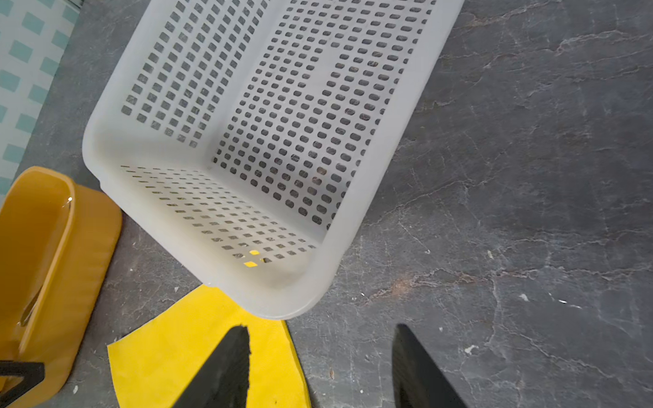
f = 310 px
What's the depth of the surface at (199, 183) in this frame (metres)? 0.286 m from the camera.
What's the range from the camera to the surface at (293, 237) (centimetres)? 24.8 cm, roughly.
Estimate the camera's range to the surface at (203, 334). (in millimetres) Approximately 299 mm.
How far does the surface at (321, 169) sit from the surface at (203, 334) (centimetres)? Just about 18.3 cm.
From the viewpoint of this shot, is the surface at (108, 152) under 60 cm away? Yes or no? Yes.
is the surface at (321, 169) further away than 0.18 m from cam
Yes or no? Yes.
